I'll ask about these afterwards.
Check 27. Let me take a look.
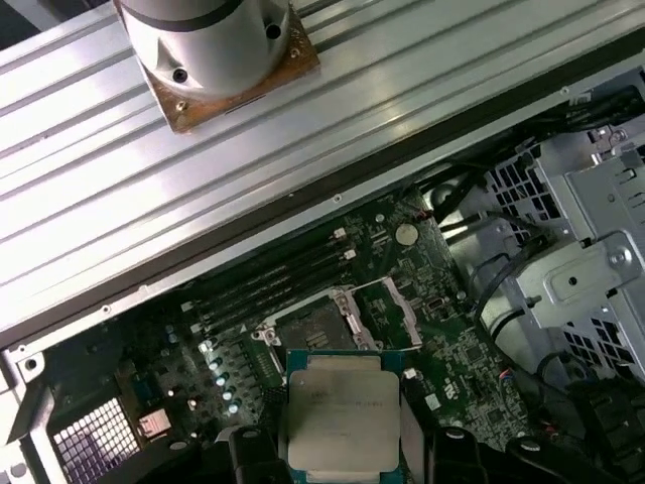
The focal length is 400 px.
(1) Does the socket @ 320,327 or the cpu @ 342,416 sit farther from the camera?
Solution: socket
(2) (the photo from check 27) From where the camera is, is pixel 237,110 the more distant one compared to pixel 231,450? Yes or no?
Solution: yes
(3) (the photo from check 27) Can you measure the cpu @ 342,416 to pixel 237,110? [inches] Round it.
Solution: 13
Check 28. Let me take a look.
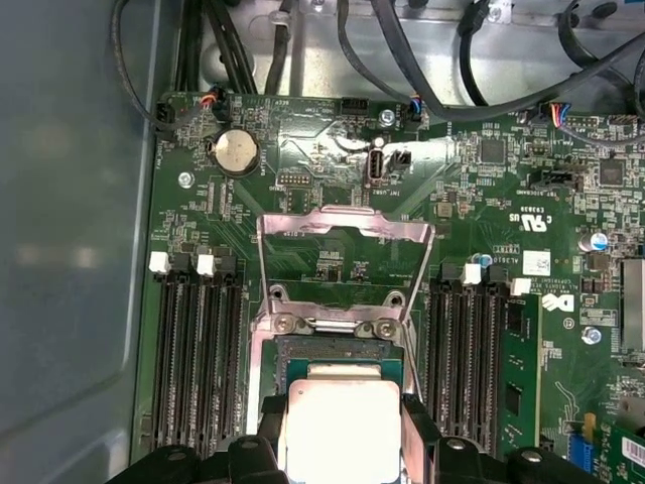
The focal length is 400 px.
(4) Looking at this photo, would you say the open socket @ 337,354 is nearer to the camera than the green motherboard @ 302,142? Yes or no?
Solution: yes
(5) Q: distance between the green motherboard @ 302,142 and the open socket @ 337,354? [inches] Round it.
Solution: 4
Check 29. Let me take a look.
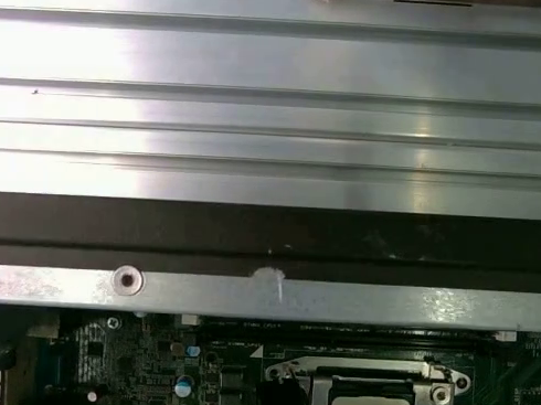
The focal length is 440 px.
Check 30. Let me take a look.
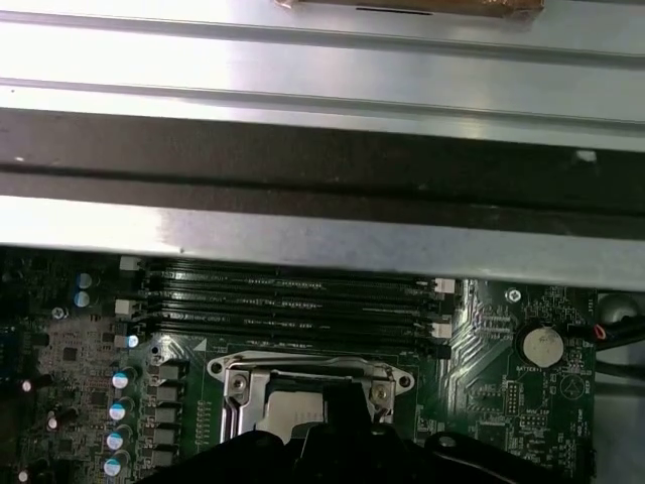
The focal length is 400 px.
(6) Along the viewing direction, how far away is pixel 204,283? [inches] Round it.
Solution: 8
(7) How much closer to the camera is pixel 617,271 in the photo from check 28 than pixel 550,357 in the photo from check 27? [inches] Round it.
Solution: 6
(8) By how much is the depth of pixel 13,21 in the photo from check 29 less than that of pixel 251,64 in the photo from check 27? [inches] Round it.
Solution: 4
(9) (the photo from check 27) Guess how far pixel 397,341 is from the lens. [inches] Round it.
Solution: 14
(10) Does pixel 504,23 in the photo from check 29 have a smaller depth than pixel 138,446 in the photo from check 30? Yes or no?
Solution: no
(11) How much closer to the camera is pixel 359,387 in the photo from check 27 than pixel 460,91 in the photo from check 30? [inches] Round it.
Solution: 3
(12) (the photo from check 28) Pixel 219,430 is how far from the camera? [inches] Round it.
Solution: 7
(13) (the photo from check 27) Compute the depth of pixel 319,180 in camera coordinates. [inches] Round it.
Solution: 8
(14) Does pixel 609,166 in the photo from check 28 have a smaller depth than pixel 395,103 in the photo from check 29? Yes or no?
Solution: yes
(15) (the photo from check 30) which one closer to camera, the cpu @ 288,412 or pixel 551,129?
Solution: cpu @ 288,412
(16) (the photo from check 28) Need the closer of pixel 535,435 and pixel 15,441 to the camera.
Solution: pixel 15,441
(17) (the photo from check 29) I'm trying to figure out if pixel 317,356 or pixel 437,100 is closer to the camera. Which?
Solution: pixel 317,356
